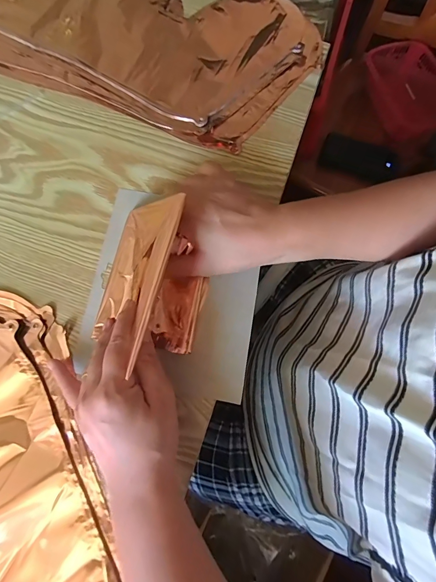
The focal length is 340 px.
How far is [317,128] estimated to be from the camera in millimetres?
664

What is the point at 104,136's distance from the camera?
1.234ft

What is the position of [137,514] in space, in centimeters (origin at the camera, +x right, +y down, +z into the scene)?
(-5.5, 14.9, 25.0)

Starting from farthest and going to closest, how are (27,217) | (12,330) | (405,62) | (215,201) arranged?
(405,62), (27,217), (12,330), (215,201)

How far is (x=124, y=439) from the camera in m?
0.25

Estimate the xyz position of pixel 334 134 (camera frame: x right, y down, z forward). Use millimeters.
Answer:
(247, -332, 691)

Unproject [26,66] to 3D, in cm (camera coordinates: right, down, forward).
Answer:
(-23.7, -27.8, 39.0)

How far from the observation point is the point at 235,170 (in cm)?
36.6

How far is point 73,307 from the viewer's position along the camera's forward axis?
1.128ft

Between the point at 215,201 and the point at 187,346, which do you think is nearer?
the point at 215,201

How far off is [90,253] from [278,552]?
797mm

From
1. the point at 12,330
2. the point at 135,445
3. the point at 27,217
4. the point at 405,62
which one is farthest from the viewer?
the point at 405,62

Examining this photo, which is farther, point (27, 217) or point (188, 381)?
point (27, 217)

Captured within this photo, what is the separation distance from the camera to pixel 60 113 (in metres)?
0.38

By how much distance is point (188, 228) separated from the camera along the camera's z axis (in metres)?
0.30

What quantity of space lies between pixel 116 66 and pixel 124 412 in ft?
1.26

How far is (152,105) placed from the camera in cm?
37.5

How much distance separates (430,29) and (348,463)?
924 mm

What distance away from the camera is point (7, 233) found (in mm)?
357

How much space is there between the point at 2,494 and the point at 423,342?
36.0cm

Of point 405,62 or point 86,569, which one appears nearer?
point 86,569

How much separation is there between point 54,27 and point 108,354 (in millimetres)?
418

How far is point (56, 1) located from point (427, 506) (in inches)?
24.18
